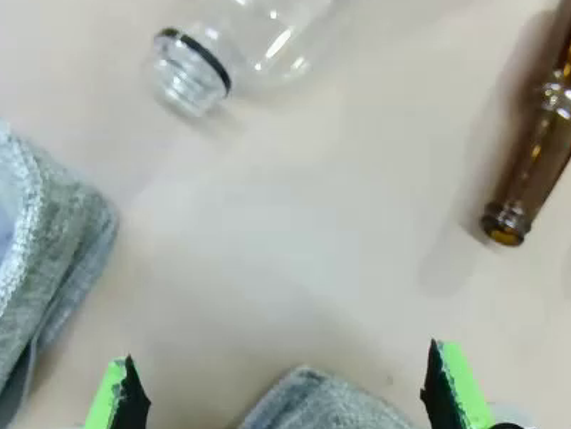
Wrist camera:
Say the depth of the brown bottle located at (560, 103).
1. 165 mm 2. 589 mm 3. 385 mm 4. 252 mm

4.

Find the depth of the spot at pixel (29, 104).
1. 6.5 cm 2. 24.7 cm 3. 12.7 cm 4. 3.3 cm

2.

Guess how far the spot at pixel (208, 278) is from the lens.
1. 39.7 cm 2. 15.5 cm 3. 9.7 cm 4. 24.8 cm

4.

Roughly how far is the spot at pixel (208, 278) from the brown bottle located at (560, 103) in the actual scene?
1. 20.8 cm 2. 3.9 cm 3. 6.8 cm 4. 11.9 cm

1.

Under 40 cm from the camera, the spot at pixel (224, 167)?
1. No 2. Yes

2.

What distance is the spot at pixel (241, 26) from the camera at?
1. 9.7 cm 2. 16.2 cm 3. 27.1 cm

3.

